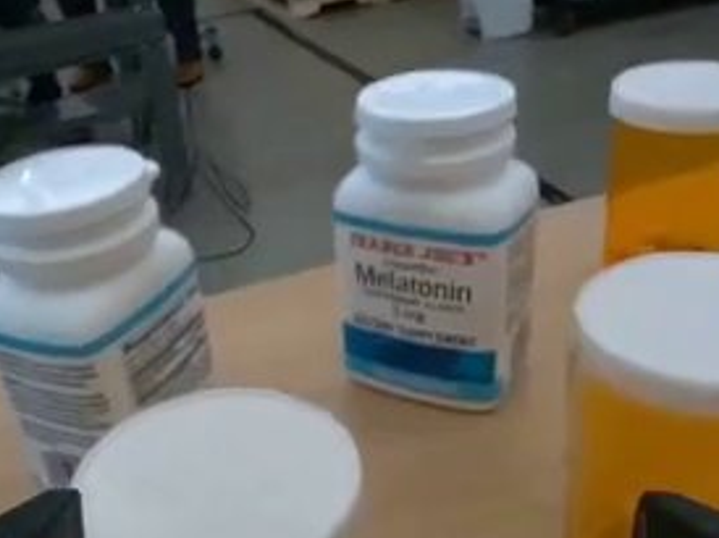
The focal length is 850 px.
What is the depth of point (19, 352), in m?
0.190
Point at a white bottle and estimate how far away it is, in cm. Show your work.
Position in the image: (436, 198)
Opposite edges: (423, 400), (443, 73)
Size in pixels = sqrt((443 - 423)^2 + (400 - 73)^2) = 328 px
Physical size: about 8.7 cm
Distance = focal length * physical size / size in pixels = 850 * 8.7 / 328 = 22.5 cm
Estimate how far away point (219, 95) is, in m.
3.471
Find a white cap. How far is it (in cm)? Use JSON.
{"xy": [221, 481], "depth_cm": 12.9}
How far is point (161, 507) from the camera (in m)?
0.126
